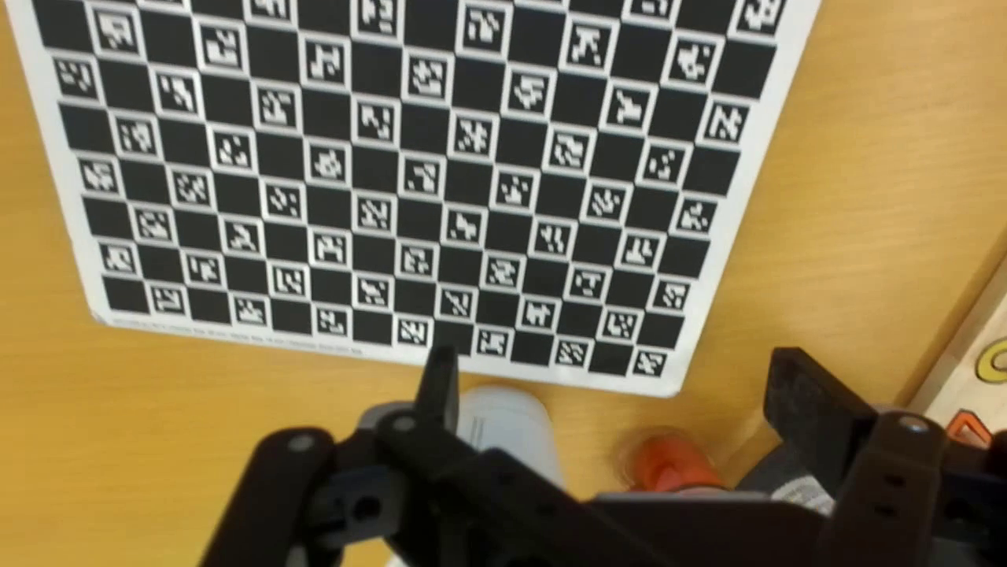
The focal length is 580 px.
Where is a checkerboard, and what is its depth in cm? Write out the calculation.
Pixel: (372, 178)
Opposite edges: (60, 197), (748, 197)
Apparent span = 748 - 60 = 688 px
Real span ≈ 30.1 cm
Distance = focal length * real span / apparent span = 580 * 30.1 / 688 = 25.4 cm
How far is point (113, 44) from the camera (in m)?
0.224
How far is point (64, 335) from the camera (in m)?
0.303
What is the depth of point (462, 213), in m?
0.253
